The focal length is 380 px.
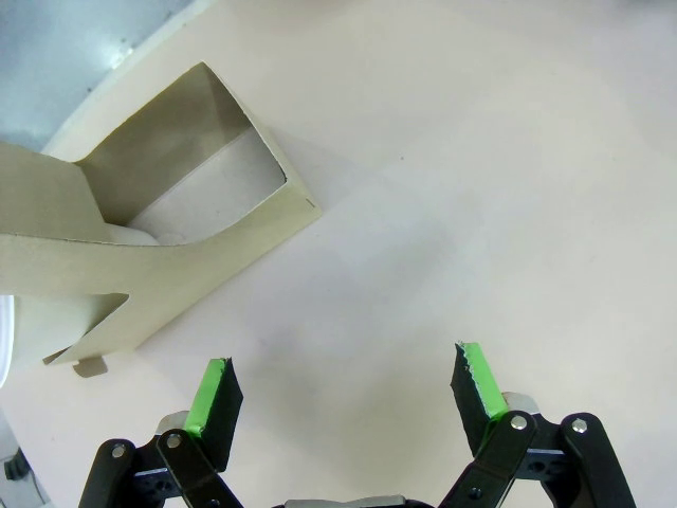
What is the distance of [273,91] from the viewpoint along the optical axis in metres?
0.26

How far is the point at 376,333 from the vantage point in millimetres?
239

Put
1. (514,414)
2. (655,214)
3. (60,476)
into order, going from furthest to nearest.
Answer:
(60,476) → (655,214) → (514,414)

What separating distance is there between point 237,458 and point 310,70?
29.0 cm

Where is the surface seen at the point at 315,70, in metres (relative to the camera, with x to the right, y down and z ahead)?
(-0.017, -0.140, 0.260)

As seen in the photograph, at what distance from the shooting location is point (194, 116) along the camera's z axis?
220mm

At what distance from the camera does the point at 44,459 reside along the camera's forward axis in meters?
0.28

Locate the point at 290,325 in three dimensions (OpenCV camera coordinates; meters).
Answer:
(-0.031, 0.043, 0.248)

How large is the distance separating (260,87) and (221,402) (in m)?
0.23

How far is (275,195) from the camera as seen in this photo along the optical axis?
0.18 meters

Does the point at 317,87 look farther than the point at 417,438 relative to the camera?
Yes

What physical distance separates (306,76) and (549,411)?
0.957 feet

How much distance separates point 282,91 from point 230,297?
0.505 feet

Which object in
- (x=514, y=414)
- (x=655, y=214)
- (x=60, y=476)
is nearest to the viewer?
(x=514, y=414)

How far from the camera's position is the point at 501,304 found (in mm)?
228

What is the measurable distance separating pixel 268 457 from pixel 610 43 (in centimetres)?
42.4

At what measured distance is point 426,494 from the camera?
22.4cm

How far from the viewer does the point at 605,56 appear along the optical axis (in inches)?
8.85

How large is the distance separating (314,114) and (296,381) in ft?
0.60

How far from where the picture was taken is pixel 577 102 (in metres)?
0.23

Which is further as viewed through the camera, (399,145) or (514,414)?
(399,145)

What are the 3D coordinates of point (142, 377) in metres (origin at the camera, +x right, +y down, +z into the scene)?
(-0.153, 0.092, 0.263)
